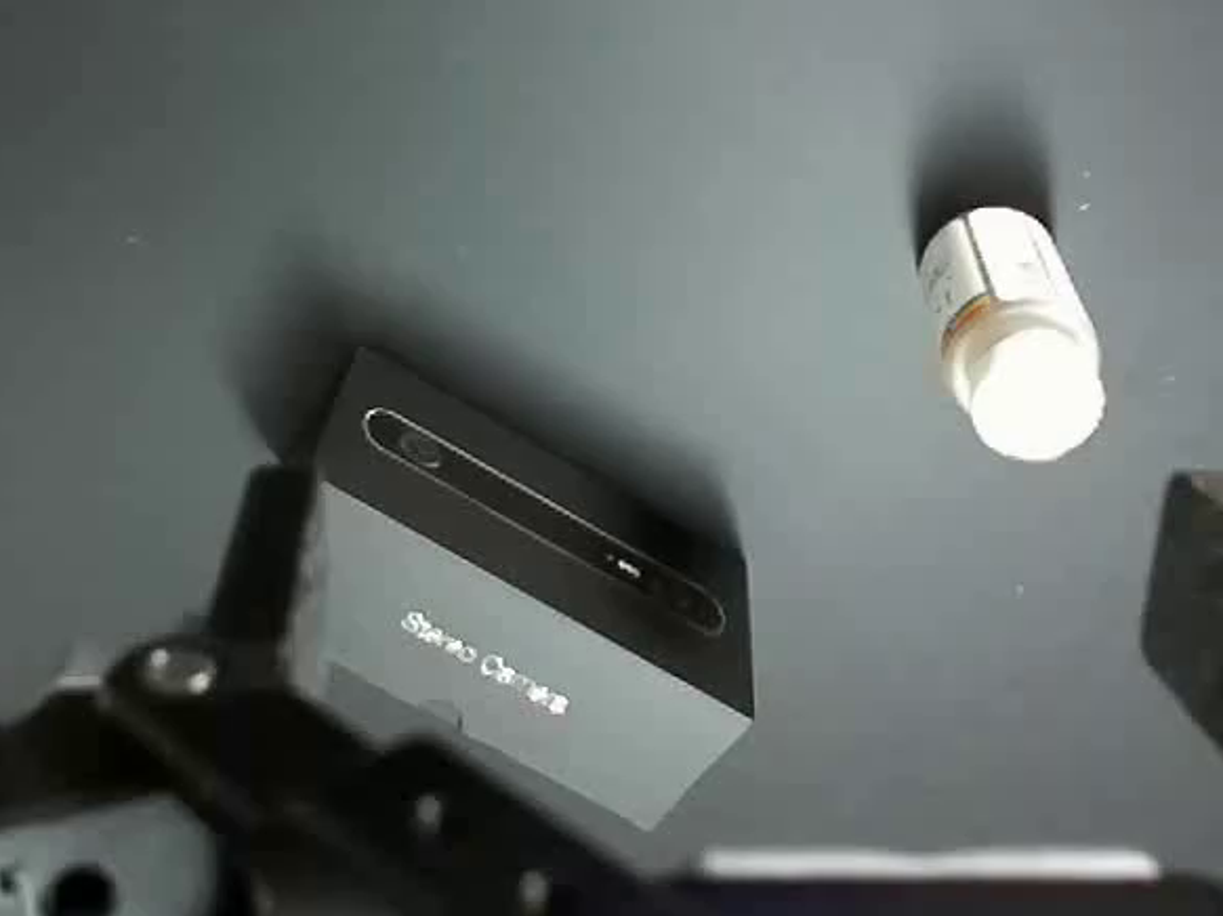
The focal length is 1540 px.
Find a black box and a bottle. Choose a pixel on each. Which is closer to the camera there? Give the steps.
Black box: at (536, 610), depth ~ 59.4 cm
Bottle: at (1005, 316), depth ~ 52.0 cm
Compare the depths: 52.0 < 59.4
Closer: bottle
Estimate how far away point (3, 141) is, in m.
0.630
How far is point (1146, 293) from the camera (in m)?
0.595
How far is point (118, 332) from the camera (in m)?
0.671
